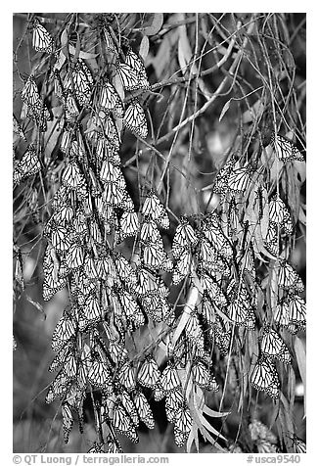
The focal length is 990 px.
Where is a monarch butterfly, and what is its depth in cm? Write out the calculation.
Pixel: (79, 82)
Opposite edges: (78, 61), (82, 104)
Size in the image = √((82 − 78)² + (104 − 61)²) = 43 px
Real size ≈ 5.5 cm
Distance from the camera = focal length × real size / size in the image = 990 × 5.5 / 43 = 126.6 cm
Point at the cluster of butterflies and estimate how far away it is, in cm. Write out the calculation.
Pixel: (140, 278)
Opposite edges: (37, 23), (184, 442)
Size in the image = √((184 − 37)² + (442 − 23)²) = 444 px
Real size ≈ 57.6 cm
Distance from the camera = focal length × real size / size in the image = 990 × 57.6 / 444 = 128.4 cm
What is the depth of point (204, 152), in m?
1.449
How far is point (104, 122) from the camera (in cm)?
127.6
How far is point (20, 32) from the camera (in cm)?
136.5
